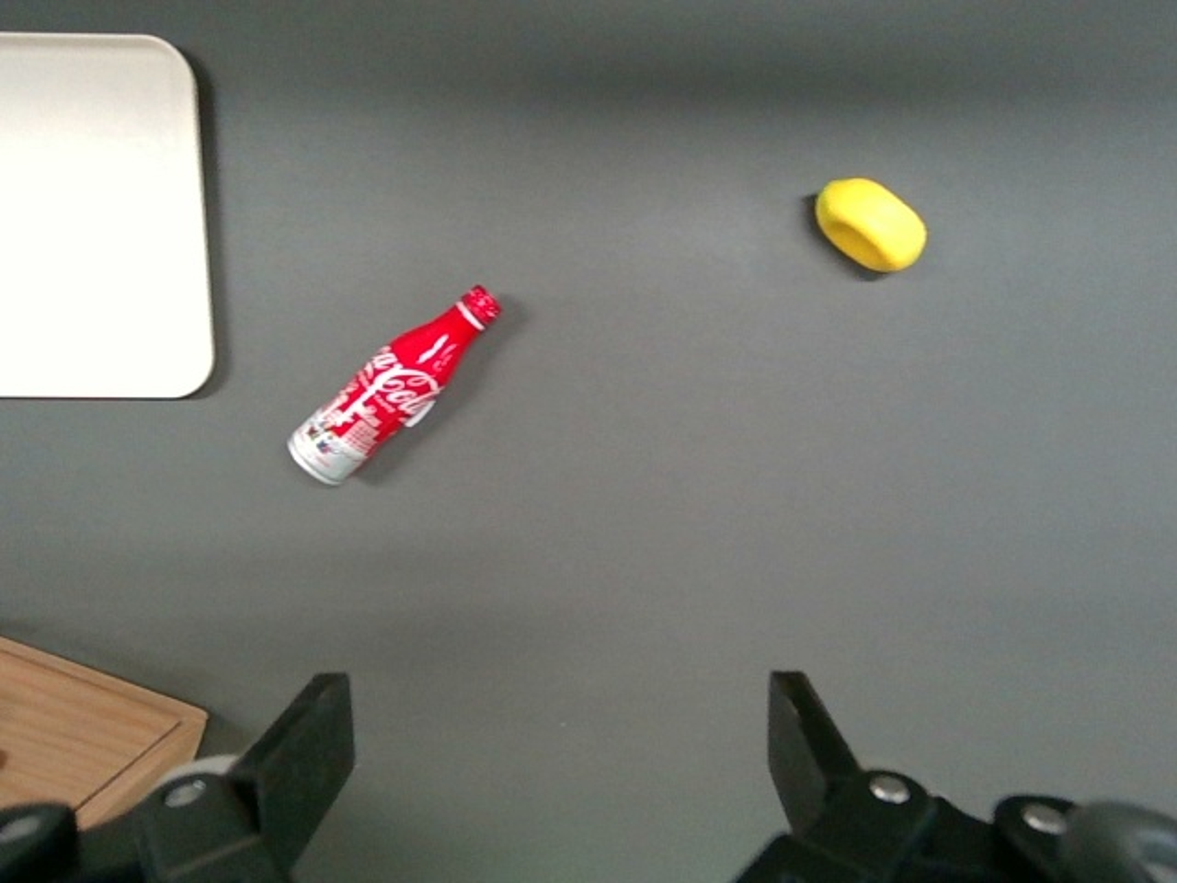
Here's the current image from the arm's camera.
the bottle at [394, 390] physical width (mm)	55
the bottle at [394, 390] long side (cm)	18.7
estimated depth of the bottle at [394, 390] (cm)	50.9
